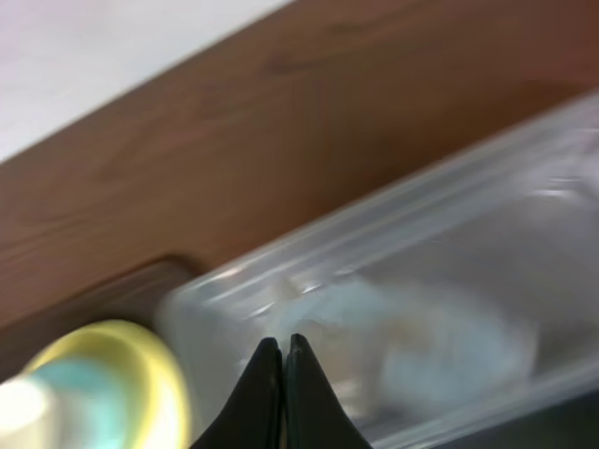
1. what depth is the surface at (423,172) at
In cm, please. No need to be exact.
35 cm
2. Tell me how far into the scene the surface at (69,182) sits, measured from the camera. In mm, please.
460 mm
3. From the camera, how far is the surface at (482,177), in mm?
336 mm
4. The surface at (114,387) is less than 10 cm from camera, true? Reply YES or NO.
NO
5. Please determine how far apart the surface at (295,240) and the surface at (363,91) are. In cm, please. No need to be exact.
16 cm
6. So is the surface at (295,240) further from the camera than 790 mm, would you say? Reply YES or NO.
NO
